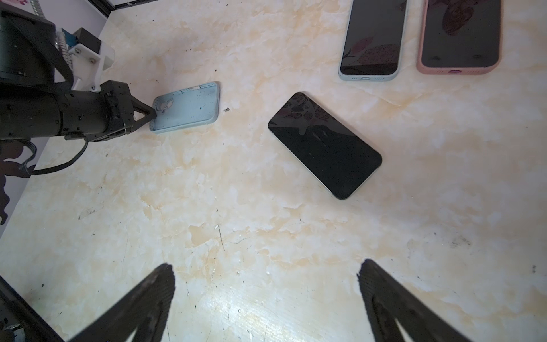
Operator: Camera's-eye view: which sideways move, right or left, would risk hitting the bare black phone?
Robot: Right
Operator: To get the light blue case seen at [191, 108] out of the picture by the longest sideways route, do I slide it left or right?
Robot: Right
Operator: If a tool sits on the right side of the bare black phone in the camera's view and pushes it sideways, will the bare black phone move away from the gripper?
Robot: No
